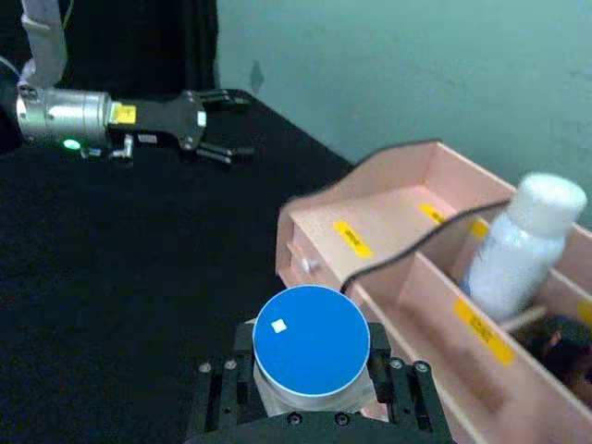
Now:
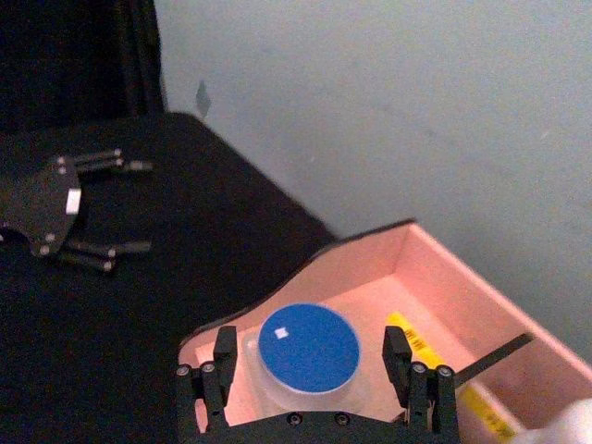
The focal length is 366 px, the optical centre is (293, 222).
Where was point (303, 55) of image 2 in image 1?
[350, 31]
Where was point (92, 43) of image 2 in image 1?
[161, 31]
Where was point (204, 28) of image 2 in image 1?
[261, 14]
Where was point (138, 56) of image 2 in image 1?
[197, 42]
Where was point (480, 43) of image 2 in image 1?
[486, 10]
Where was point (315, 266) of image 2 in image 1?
[369, 164]
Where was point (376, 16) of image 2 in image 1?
out of view
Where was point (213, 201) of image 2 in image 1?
[272, 152]
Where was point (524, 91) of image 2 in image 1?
[516, 42]
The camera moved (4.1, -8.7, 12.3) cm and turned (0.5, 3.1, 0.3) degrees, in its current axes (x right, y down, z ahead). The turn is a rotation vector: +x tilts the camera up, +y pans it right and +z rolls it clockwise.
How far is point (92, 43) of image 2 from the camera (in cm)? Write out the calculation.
Match in image 1: (161, 31)
Lens distortion: small
With the camera's turn undone = (161, 31) rotated by (-0.5, -3.1, -0.3) degrees = (138, 32)
Shift in x = 138 - 92 = 46 px
Pixels from centre = 138 - 293 = -155 px
Depth = (focal length · move right - pixels from centre · move ahead) / shift = (366 · 4.1 - (-155) · 12.3) / 46 = (1500.6 - (-1906.5)) / 46 = 3407.1 / 46 = 74.1 cm
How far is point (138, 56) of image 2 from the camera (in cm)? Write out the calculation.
Match in image 1: (197, 42)
Lens distortion: small
With the camera's turn undone = (197, 42) rotated by (-0.5, -3.1, -0.3) degrees = (175, 44)
Shift in x = 175 - 138 = 37 px
Pixels from centre = 175 - 293 = -118 px
Depth = (focal length · move right - pixels from centre · move ahead) / shift = (366 · 4.1 - (-118) · 12.3) / 37 = (1500.6 - (-1451.4)) / 37 = 2952 / 37 = 79.8 cm
